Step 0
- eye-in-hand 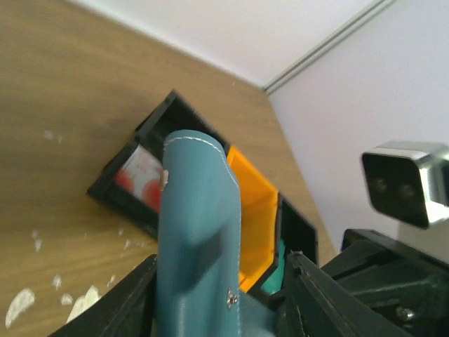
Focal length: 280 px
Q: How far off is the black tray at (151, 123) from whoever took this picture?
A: roughly 0.325 m
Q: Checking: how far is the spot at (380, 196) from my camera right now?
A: roughly 0.166 m
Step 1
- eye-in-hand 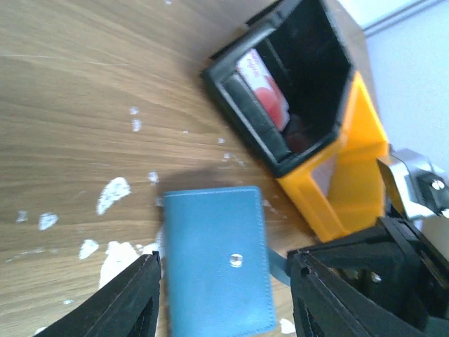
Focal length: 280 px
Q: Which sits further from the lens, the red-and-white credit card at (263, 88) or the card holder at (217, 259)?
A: the red-and-white credit card
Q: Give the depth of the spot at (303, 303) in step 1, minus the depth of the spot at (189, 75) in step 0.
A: -0.505 m
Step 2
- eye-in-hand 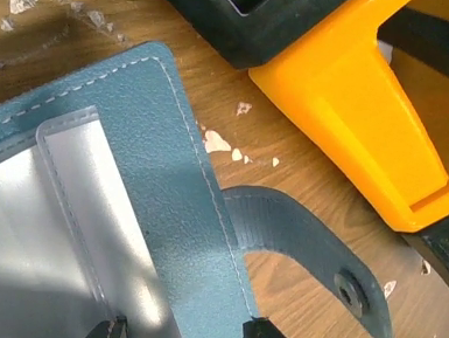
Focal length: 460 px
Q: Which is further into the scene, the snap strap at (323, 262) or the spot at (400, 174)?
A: the spot at (400, 174)
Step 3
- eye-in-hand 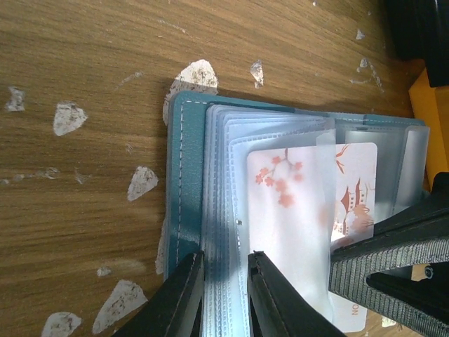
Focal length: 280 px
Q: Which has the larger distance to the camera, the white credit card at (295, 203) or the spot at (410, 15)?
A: the spot at (410, 15)
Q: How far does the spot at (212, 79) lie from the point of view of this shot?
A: roughly 0.099 m
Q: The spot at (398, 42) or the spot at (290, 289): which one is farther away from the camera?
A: the spot at (398, 42)
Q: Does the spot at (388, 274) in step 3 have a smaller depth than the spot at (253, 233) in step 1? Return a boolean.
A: true
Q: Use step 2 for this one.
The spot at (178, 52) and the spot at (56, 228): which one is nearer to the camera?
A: the spot at (56, 228)
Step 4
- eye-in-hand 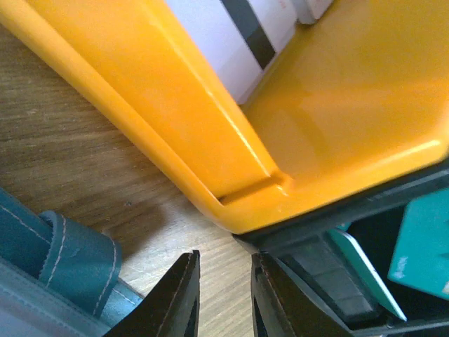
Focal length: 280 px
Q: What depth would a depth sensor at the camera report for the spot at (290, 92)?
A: roughly 0.104 m
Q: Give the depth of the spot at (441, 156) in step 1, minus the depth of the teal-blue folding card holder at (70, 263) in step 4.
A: 0.556 m
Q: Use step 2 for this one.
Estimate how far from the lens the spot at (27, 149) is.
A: roughly 0.080 m
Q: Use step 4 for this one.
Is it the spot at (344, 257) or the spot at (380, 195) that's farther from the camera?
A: the spot at (344, 257)
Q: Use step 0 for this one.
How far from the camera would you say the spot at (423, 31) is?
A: roughly 0.654 m
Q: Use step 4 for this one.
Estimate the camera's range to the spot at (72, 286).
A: roughly 0.078 m
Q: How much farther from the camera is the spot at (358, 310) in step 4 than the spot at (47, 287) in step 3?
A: 0.061 m
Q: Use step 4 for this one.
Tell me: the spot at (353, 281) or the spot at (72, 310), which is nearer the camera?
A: the spot at (72, 310)
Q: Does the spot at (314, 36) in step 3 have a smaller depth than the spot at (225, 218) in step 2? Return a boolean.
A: false
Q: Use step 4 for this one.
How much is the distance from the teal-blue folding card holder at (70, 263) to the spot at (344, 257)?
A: roughly 0.095 m
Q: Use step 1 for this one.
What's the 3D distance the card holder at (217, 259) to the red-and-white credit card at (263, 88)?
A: roughly 0.185 m
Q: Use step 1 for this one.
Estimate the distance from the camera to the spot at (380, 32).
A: roughly 0.745 m
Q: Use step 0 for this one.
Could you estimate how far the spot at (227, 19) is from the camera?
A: roughly 0.606 m
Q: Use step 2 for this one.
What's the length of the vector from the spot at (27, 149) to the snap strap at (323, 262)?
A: roughly 0.084 m
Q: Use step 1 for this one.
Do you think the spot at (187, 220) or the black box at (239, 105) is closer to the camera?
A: the spot at (187, 220)
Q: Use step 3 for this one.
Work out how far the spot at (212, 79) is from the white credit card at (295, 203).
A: roughly 0.056 m
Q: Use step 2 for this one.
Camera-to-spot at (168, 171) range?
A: roughly 0.097 m
